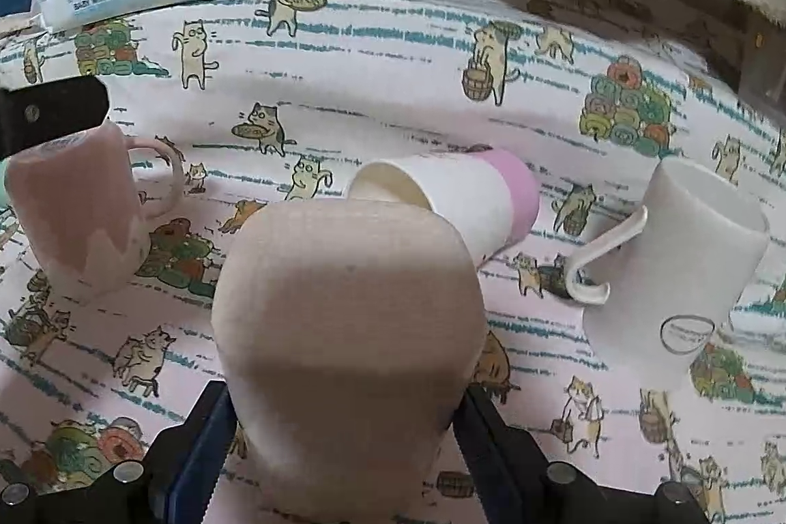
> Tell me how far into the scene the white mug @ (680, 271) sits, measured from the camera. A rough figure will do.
151 millimeters
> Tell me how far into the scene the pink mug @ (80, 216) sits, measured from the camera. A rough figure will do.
200 millimeters
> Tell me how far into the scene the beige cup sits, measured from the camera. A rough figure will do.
87 millimeters
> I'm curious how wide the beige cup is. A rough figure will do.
60 millimeters
